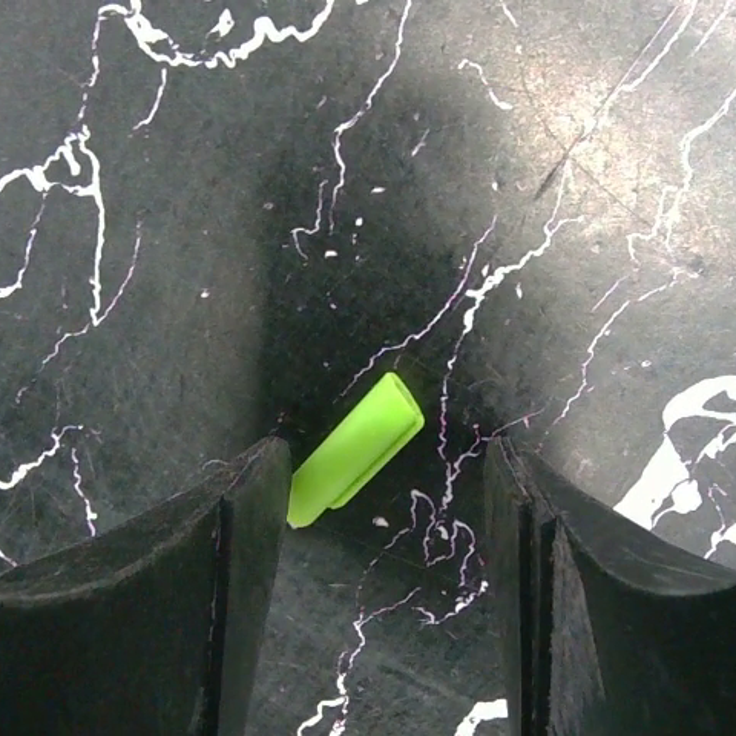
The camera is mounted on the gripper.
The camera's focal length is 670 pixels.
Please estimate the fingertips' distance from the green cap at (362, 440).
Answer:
Roughly 0.006 m
